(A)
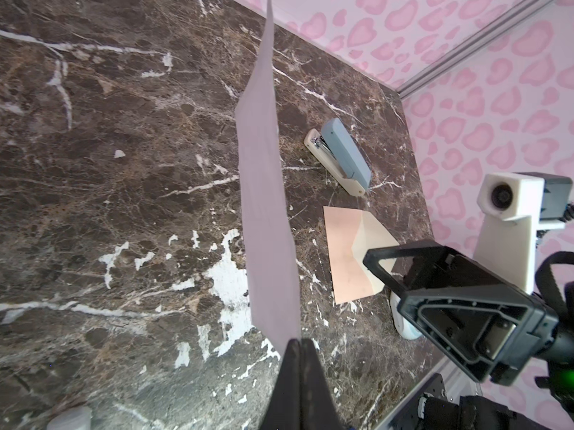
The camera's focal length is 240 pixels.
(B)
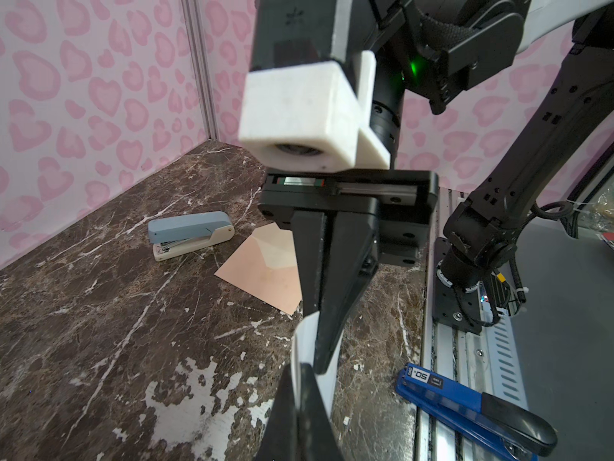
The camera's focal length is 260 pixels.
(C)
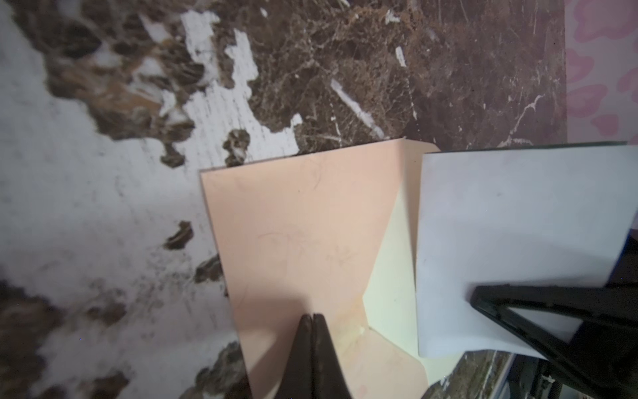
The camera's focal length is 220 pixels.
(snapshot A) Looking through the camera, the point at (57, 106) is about 24.9 centimeters away.
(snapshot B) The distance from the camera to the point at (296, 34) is 7.0 centimeters.
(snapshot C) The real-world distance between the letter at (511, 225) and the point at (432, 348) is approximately 9.0 centimeters.
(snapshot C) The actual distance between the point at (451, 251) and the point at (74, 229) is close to 16.8 centimeters.
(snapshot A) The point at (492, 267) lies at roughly 19.3 centimeters from the camera.
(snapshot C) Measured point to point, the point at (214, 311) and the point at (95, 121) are 6.4 centimeters apart.
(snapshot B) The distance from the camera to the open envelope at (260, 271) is 47.2 centimeters.
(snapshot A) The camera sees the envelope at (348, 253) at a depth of 44.7 centimeters.
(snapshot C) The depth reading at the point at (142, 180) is 6.6 centimeters.
